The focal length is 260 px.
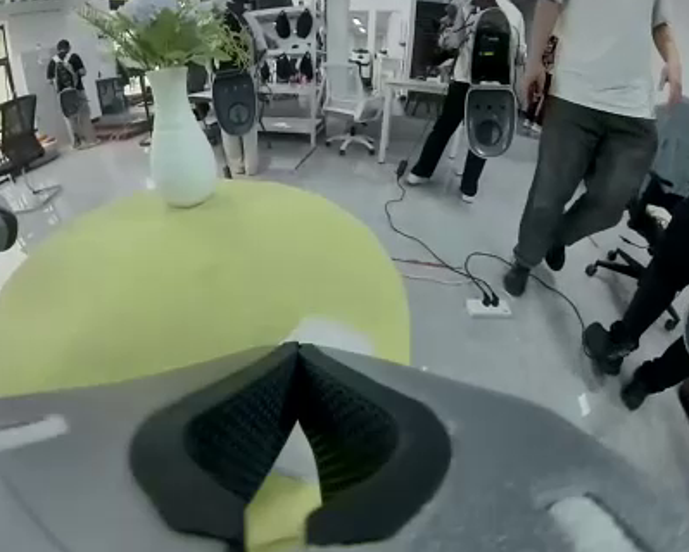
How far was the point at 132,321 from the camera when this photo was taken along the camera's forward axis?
194 mm

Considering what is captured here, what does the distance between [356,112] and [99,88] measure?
5.513 metres

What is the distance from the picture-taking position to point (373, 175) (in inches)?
79.68

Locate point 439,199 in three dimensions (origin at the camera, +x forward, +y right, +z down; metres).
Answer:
(1.807, 0.694, -0.529)

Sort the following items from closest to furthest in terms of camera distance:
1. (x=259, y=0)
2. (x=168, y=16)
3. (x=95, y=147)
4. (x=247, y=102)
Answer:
(x=168, y=16)
(x=247, y=102)
(x=259, y=0)
(x=95, y=147)

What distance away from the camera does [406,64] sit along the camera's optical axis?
11.456 ft

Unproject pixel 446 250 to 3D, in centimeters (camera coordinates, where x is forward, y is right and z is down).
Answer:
(138.9, 54.7, -12.2)

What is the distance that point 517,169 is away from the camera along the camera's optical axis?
240.6cm

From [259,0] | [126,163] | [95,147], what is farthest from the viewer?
[95,147]

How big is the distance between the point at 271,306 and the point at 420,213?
5.174ft

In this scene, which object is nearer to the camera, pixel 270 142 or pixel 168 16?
pixel 168 16

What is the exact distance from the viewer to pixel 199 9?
6.85 inches

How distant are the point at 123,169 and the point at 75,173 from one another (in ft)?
2.670

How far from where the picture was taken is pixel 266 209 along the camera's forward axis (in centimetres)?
35.3

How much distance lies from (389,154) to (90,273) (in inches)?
103.00

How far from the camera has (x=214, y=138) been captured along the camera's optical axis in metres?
2.435

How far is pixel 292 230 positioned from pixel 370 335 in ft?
0.556

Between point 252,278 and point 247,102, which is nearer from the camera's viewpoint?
point 252,278

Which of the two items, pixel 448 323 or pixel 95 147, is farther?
pixel 95 147

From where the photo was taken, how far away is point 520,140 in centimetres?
254.4

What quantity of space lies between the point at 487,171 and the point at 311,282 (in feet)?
8.690

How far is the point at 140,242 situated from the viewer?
0.270 metres

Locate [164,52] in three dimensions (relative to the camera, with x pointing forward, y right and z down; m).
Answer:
(0.187, -0.203, -0.254)
